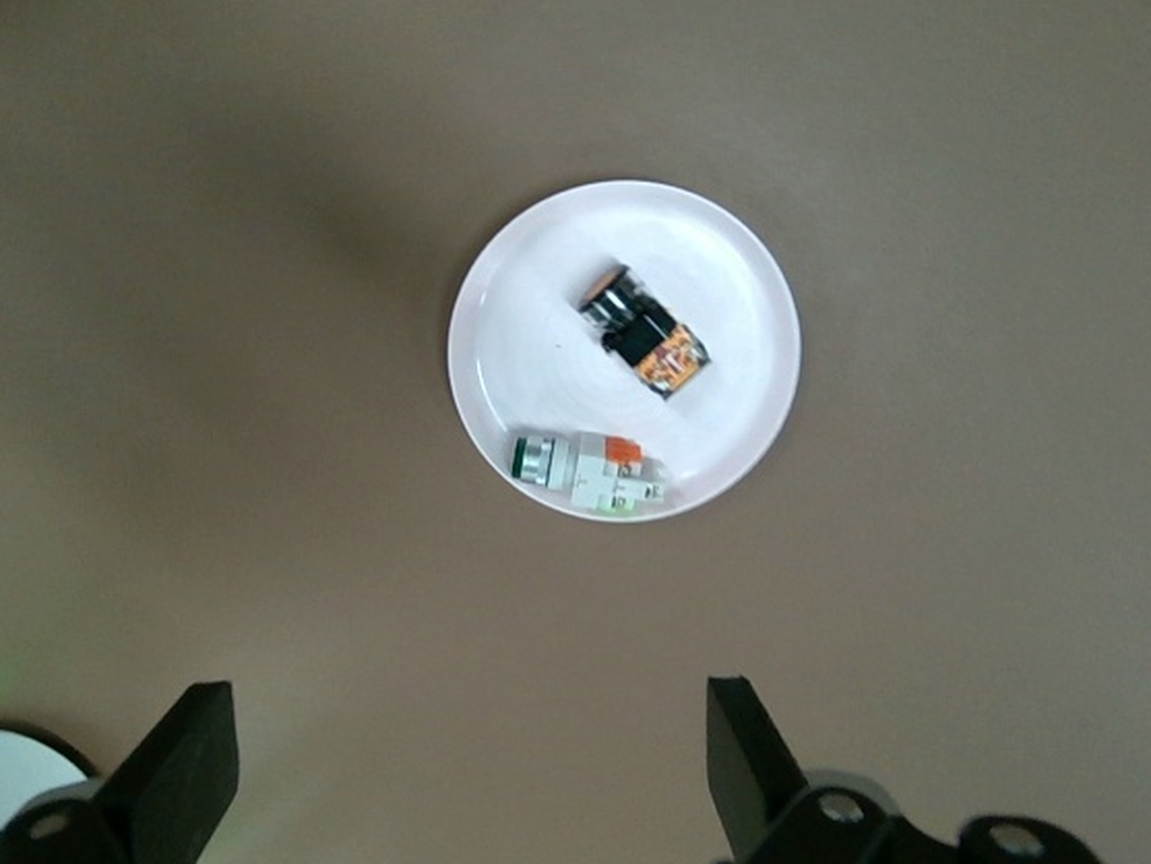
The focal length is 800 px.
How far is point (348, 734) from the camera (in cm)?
51.8
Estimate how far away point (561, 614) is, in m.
0.48
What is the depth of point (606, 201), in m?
0.41
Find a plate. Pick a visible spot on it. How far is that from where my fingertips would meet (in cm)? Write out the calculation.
Where the fingertips would meet: pixel (470, 693), depth ≈ 16.4 cm
Plate: pixel (530, 366), depth ≈ 44.0 cm
Forward = object depth - fingertip depth = 44.0 - 16.4 = 27.6 cm
Right of the fingertips ≈ 1.4 cm
Down from the fingertips ≈ -7.9 cm
Straight-line distance = sqrt(forward^2 + right^2 + down^2) = sqrt(27.6^2 + 1.4^2 + (-7.9)^2) = 28.7 cm
